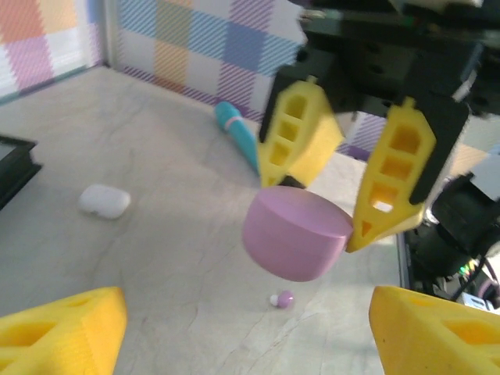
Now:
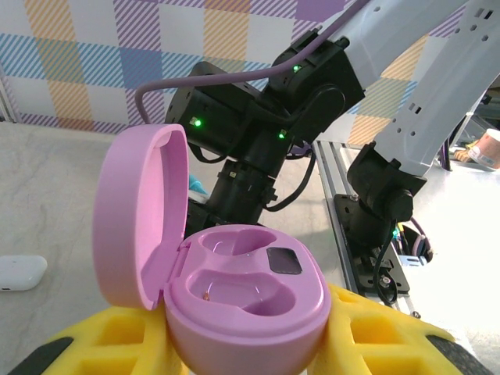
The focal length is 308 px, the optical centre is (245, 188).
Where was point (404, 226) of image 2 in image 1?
[476, 267]
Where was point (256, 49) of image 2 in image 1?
hidden
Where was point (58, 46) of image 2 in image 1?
[175, 9]
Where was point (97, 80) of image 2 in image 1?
[199, 47]
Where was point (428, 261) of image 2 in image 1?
[495, 308]
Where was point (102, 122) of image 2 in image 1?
[192, 88]
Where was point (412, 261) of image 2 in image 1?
[477, 303]
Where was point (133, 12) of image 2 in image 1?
out of view
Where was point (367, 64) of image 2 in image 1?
out of view
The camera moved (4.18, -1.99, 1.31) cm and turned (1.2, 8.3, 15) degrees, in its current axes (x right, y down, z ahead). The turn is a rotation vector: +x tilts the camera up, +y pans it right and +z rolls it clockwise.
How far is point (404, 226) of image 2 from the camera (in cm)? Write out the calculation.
Match in image 1: (476, 267)
Lens distortion: small
Without the rotation = (476, 267) rotated by (-1.2, -8.3, -15) degrees = (425, 215)
Disparity in x = 425 - 404 = 21 px
Pixels from centre = 425 - 245 = 180 px
Depth = (focal length · move right - pixels from centre · move ahead) / disparity = (308 · 4.18 - 180 · 1.31) / 21 = (1287.44 - 235.8) / 21 = 1051.64 / 21 = 50.1 cm
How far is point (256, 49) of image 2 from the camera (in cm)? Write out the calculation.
Match in image 1: hidden, so can't triangulate
Depth by eye ≈ 62.5 cm
